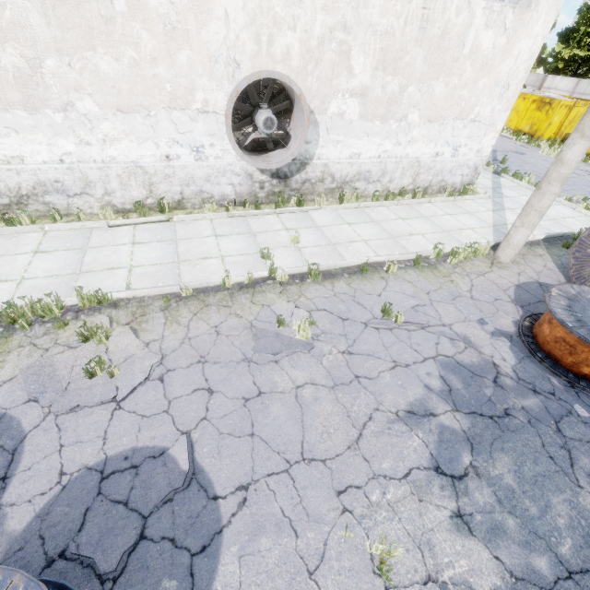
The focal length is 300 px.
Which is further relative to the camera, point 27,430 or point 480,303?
point 480,303

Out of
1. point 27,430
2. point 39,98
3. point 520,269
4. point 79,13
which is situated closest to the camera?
point 27,430

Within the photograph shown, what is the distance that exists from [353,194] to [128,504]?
399 inches

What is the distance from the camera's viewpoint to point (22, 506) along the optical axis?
3.27 meters

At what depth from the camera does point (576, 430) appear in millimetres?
4566

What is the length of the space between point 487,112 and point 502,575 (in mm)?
12446

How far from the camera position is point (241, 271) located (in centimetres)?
684

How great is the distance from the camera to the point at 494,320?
6.33 metres

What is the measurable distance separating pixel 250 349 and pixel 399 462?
281 cm

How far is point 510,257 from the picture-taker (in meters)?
8.07

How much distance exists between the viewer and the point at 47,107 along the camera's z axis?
21.2 feet

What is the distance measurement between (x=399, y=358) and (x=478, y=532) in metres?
2.50

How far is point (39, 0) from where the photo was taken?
18.0ft

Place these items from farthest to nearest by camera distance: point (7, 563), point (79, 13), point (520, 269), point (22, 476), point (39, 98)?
1. point (520, 269)
2. point (39, 98)
3. point (79, 13)
4. point (22, 476)
5. point (7, 563)

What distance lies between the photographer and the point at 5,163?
6.83m

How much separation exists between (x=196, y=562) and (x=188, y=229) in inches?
277

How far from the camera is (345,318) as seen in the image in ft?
19.5

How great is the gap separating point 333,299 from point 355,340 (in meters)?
1.18

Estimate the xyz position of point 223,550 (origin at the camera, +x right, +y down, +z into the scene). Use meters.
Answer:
(-0.76, 2.73, 3.14)

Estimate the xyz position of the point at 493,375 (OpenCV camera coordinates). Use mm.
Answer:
(3512, 1426, 5215)

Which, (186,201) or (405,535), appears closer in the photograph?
(405,535)

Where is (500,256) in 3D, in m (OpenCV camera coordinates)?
(5.70, -1.06, 8.20)

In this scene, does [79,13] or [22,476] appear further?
[79,13]
